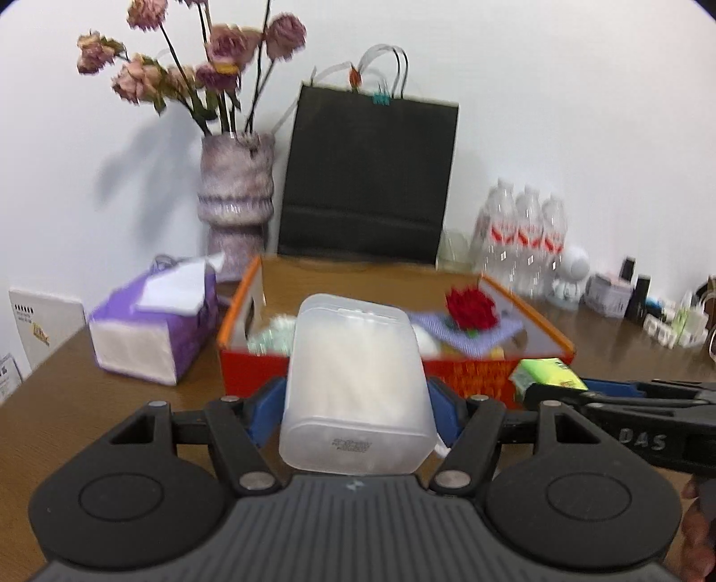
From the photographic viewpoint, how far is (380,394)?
130mm

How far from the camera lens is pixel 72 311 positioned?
2.213ft

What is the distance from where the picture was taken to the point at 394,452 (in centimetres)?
12.0

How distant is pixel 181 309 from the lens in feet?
0.884

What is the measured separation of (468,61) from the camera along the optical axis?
49.4cm

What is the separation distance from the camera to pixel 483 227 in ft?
1.965

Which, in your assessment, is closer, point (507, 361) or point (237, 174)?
point (507, 361)

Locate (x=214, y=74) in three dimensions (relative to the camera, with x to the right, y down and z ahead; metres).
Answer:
(-0.184, -0.294, 0.333)

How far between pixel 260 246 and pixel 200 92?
0.303 metres

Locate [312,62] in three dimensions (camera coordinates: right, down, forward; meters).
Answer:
(-0.081, -0.439, 0.497)

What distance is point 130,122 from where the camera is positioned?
0.520 metres

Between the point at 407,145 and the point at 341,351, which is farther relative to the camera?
the point at 407,145

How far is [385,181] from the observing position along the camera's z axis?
1.611 ft

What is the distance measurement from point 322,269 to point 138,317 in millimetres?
251

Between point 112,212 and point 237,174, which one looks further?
point 112,212

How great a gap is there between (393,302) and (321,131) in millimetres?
280

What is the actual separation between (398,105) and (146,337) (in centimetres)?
46.4

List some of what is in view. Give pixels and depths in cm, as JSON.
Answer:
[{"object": "black paper bag", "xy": [367, 179], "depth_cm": 49.0}, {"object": "purple tissue box", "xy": [152, 331], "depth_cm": 25.2}, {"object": "red cardboard box", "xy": [470, 378], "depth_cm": 26.6}]
